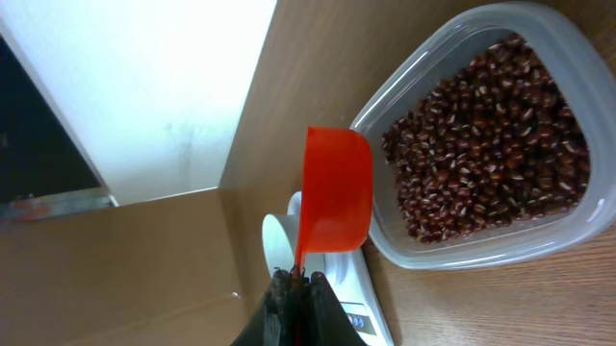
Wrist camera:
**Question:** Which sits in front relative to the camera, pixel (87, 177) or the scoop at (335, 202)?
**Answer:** Should be the scoop at (335, 202).

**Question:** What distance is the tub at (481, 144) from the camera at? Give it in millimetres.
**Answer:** That's 175 mm.

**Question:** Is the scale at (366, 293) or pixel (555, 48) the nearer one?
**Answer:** Pixel (555, 48) is nearer.

